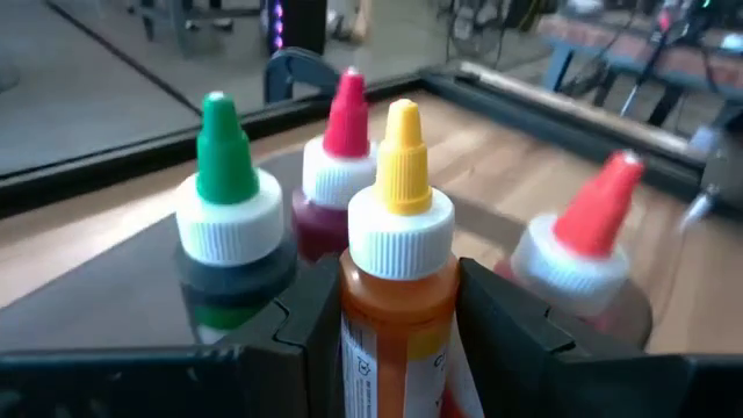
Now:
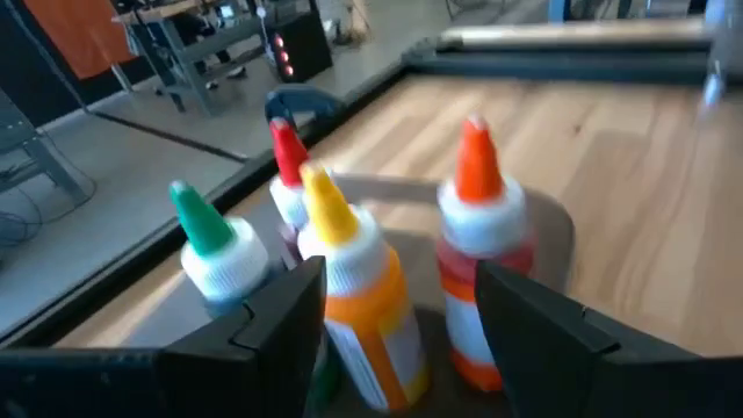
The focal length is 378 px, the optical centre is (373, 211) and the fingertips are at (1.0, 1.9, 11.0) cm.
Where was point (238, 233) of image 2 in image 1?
[262, 188]
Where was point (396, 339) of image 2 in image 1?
[421, 373]
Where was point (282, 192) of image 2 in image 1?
[317, 155]
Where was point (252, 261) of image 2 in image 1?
[269, 231]
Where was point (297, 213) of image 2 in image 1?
[325, 185]
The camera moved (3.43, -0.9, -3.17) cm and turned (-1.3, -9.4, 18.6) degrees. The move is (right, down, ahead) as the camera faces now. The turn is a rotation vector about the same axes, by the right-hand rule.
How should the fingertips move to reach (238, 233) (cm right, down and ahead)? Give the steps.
In image 1: (262, 188)
Lens distortion: small
With the camera's turn undone = (262, 188) rotated by (1.3, 9.4, -18.6) degrees = (323, 206)
Disparity in x = 323 − 238 = 85 px
Pixels from centre = 323 − 373 = -50 px
Depth = (focal length × move right − pixels from centre × move ahead) ÷ disparity = (378 × 3.43 − (-50) × (-3.17)) ÷ 85 = (1296.54 − 158.5) ÷ 85 = 1138.04 ÷ 85 = 13.4 cm
Right of the camera = (x − centre x) × depth ÷ focal length = (238 − 373) × 13.4 ÷ 378 = -4.8 cm
Down from the camera = (y − centre y) × depth ÷ focal length = (233 − 211) × 13.4 ÷ 378 = 0.8 cm
From the fingertips = (right, down, depth) − fingertips = (-4.8, 0.8, 13.4) − (1.0, 1.9, 11.0) = (-5.8, -1.1, 2.4) cm
If I closed now, would that point be between the fingertips? no
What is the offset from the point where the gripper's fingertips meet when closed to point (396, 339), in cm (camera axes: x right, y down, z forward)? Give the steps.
In image 1: (421, 373)
Lens distortion: small
With the camera's turn undone = (421, 373) rotated by (1.3, 9.4, -18.6) degrees = (535, 336)
Disparity in x = 535 − 396 = 139 px
Pixels from centre = 535 − 373 = 162 px
Depth = (focal length × move right − pixels from centre × move ahead) ÷ disparity = (378 × 3.43 − 162 × (-3.17)) ÷ 139 = (1296.54 − (-513.54)) ÷ 139 = 1810.08 ÷ 139 = 13.0 cm
Right of the camera = (x − centre x) × depth ÷ focal length = (396 − 373) × 13.0 ÷ 378 = 0.8 cm
Down from the camera = (y − centre y) × depth ÷ focal length = (339 − 211) × 13.0 ÷ 378 = 4.4 cm
From the fingertips = (right, down, depth) − fingertips = (0.8, 4.4, 13.0) − (1.0, 1.9, 11.0) = (-0.2, 2.5, 2.0) cm
If I closed now, would that point be between the fingertips? no
